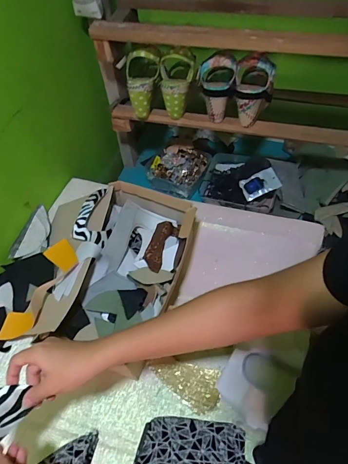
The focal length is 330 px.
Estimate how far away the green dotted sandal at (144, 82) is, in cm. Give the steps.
Opposite edges: (143, 48), (139, 120)
True size ~ 16.7 cm
Size in pixels = sqrt((143 - 139)**2 + (120 - 48)**2) = 72 px
Depth = focal length * true size / size in pixels = 330 * 16.7 / 72 = 76.5 cm
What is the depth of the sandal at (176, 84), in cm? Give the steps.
Opposite edges: (174, 49), (174, 120)
True size ~ 16.1 cm
Size in pixels = 120 - 49 = 71 px
Depth = focal length * true size / size in pixels = 330 * 16.1 / 71 = 74.8 cm
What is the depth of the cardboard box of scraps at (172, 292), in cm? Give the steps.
Opposite edges: (163, 193), (113, 372)
True size ~ 35.0 cm
Size in pixels = sqrt((163 - 113)**2 + (372 - 193)**2) = 186 px
Depth = focal length * true size / size in pixels = 330 * 35.0 / 186 = 62.1 cm
